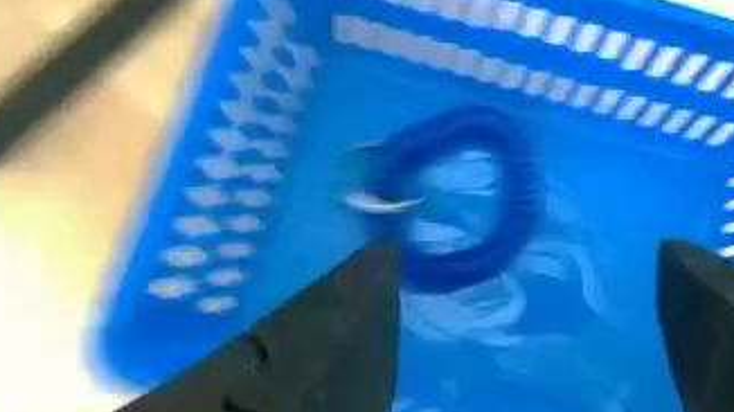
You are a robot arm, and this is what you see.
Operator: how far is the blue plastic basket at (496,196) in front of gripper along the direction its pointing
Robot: The gripper's remaining advance to be level with the blue plastic basket at (496,196) is 3.8 inches.
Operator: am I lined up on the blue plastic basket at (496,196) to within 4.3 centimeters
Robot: yes
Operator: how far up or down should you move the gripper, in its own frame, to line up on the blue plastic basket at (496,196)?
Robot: The TCP, moving up or down in the gripper's frame to center on the blue plastic basket at (496,196), needs to go 1.3 inches down.
